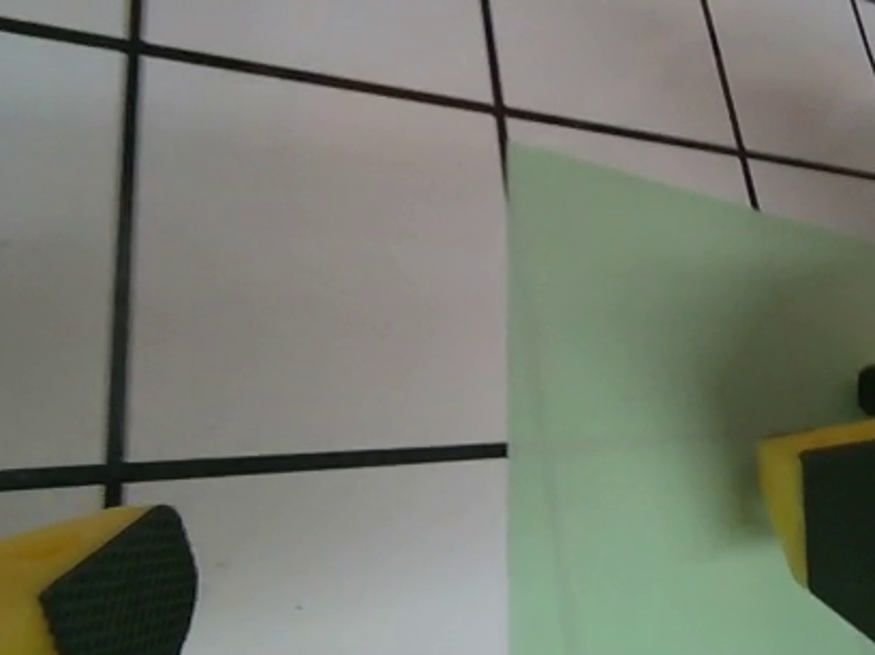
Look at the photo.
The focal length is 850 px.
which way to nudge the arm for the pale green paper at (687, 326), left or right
right
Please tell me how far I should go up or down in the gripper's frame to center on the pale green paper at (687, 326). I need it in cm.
6.8 down
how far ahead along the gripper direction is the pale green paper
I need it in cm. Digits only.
15.4
